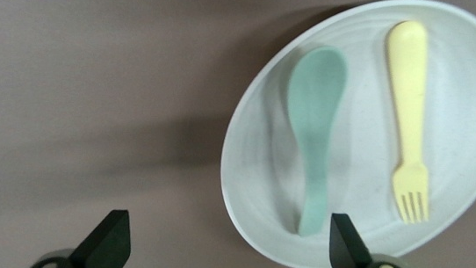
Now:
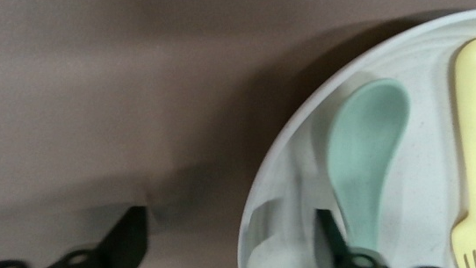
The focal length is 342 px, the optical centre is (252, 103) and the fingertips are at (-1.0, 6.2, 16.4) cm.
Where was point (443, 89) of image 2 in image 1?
[381, 60]
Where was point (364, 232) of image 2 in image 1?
[317, 170]
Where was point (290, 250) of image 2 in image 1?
[263, 179]
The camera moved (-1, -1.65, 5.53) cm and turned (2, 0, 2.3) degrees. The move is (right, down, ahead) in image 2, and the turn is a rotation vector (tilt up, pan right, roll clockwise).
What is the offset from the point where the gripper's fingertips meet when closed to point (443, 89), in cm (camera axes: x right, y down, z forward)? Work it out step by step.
Match in image 1: (381, 60)
Lens distortion: small
Corrected for the turn = (381, 60) rotated by (-2, 0, -2.3) degrees = (379, 67)
Disparity in x = 379 - 443 = -64 px
Pixels from centre = 379 - 252 = 127 px
Depth = (focal length * move right - pixels from centre * move ahead) / disparity = (342 * (-1) - 127 * 5.53) / (-64) = (-342 - 702.31) / (-64) = -1044.31 / (-64) = 16.3 cm
Right of the camera = (x - centre x) * depth / focal length = (443 - 252) * 16.3 / 342 = 9.1 cm
Down from the camera = (y - centre y) * depth / focal length = (89 - 103) * 16.3 / 342 = -0.7 cm
Offset = (right, down, depth) - fingertips = (9.1, -0.7, 16.3) - (-1.0, 6.2, 16.4) = (10.1, -6.9, -0.1) cm
Is that point where the fingertips would close? no
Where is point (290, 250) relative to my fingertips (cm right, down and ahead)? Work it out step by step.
Match in image 1: (263, 179)
Lens distortion: small
Corrected for the turn = (263, 179) rotated by (-2, 0, -2.3) degrees = (266, 191)
Disparity in y = 191 - 250 = -59 px
Pixels from centre = 191 - 103 = 88 px
Depth = (focal length * move down - pixels from centre * move ahead) / disparity = (342 * (-1.65) - 88 * 5.53) / (-59) = (-564.3 - 486.64) / (-59) = -1050.94 / (-59) = 17.8 cm
Right of the camera = (x - centre x) * depth / focal length = (290 - 252) * 17.8 / 342 = 2.0 cm
Down from the camera = (y - centre y) * depth / focal length = (250 - 103) * 17.8 / 342 = 7.7 cm
Offset = (right, down, depth) - fingertips = (2.0, 7.7, 17.8) - (-1.0, 6.2, 16.4) = (3.0, 1.5, 1.4) cm
Is that point where the fingertips would close? maybe
